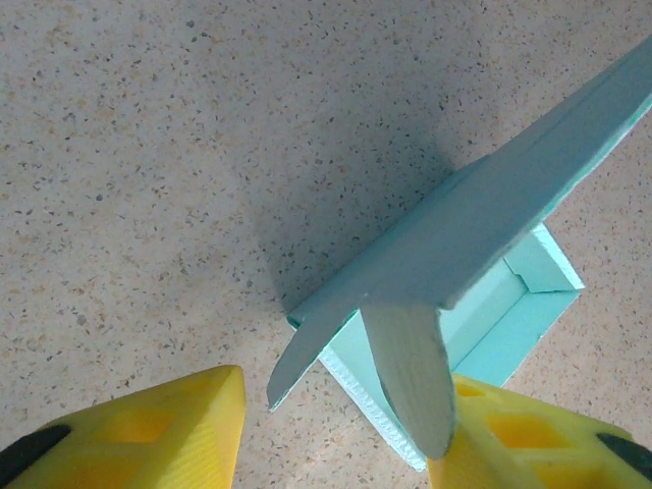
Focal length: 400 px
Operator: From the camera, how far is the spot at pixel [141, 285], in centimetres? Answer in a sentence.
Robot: The spot at pixel [141, 285] appears at a camera distance of 20.8 centimetres.
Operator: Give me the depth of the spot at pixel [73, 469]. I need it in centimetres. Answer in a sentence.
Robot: Relative to the camera, the spot at pixel [73, 469] sits at a depth of 5.7 centimetres.
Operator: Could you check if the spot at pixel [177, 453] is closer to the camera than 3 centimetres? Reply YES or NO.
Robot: NO
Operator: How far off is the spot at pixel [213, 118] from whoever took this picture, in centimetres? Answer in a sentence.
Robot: Looking through the camera, the spot at pixel [213, 118] is about 22.4 centimetres away.
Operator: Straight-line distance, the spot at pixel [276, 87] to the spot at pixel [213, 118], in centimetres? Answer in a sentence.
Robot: A straight line from the spot at pixel [276, 87] to the spot at pixel [213, 118] would be 4.3 centimetres long.
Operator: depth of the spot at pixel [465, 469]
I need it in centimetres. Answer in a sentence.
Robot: The spot at pixel [465, 469] has a depth from the camera of 6.4 centimetres.
